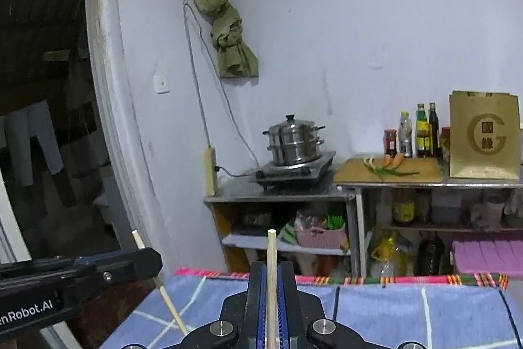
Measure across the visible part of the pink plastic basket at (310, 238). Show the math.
Actual span: about 23.0 cm
Edges: (297, 240), (347, 236)
Apparent span = sqrt((347 - 297)^2 + (240 - 236)^2) = 50 px
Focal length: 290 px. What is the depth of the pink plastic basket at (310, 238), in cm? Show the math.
Depth = focal length * actual span / apparent span = 290 * 23.0 / 50 = 133.4 cm
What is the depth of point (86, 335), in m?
1.406
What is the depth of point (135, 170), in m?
1.134
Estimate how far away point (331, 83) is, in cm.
141.2
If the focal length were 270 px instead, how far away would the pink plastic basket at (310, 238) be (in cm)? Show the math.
Depth = focal length * actual span / apparent span = 270 * 23.0 / 50 = 124.2 cm
